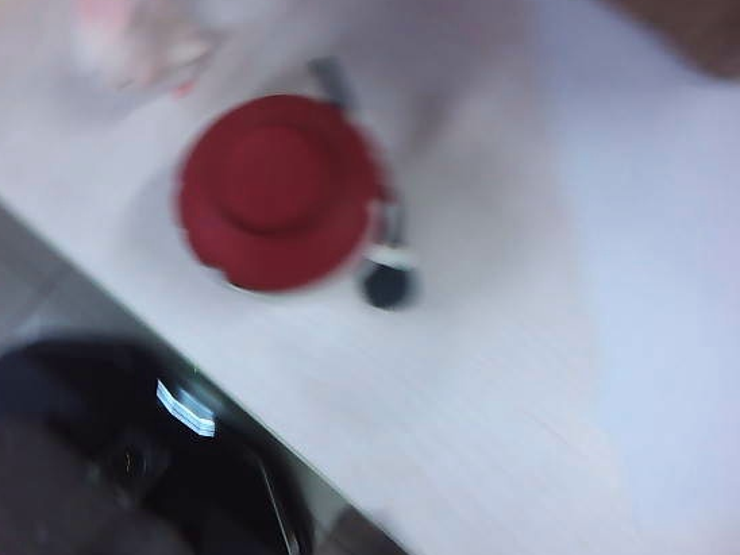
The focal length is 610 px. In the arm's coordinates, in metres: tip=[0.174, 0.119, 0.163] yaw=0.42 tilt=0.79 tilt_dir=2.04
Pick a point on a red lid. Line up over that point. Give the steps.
Red lid: at (282, 177)
Going straight down, the gripper lands at: (314, 467)
Gap right in the picture: about -0.007 m
Gap up in the picture: about 0.085 m
Picture right, in the arm's axes = (cos(yaw), sin(yaw)) = (cos(0.42), sin(0.42)) = (0.913, 0.408)
Picture up, in the arm's axes = (-sin(yaw), cos(yaw)) = (-0.408, 0.913)
Move = gap right * picture right + gap up * picture up = -0.007 * (0.913, 0.408) + 0.085 * (-0.408, 0.913) = (-0.041, 0.075) m
Target = tip + move = (0.174, 0.119) + (-0.041, 0.075) = (0.133, 0.194) m
Length of the move = sqrt((-0.041)^2 + 0.075^2) = 0.085 m
Lined up before the move (within 0.02 m)? 0.085 >= 0.02, so no
